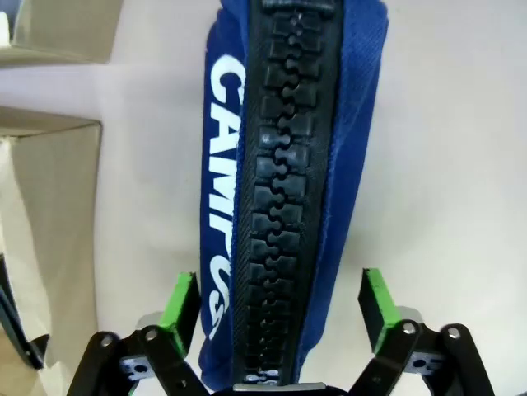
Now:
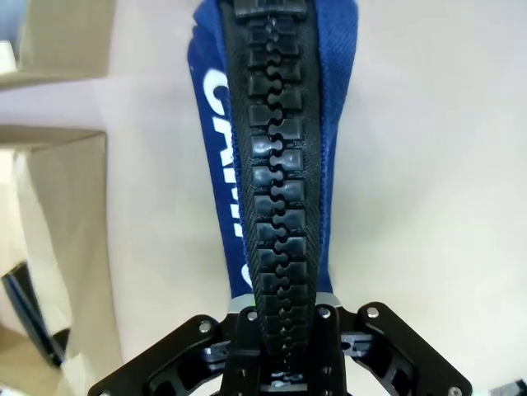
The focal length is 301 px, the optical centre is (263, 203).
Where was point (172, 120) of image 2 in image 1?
[175, 116]
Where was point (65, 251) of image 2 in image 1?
[47, 251]
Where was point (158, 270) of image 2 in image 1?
[146, 277]
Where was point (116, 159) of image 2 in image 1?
[110, 154]
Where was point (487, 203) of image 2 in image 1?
[493, 230]
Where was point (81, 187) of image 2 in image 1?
[69, 182]
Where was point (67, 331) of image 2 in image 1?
[46, 337]
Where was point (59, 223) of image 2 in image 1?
[43, 220]
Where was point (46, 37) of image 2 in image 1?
[47, 11]
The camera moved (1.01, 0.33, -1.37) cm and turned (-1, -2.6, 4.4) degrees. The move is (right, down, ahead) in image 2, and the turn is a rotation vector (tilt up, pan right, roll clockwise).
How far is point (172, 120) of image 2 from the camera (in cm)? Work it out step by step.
Match in image 1: (175, 116)
Lens distortion: too large to triangulate
Depth ≈ 17.3 cm
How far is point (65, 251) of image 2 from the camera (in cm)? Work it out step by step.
Match in image 1: (47, 251)
Lens distortion: too large to triangulate
Depth ≈ 14.1 cm
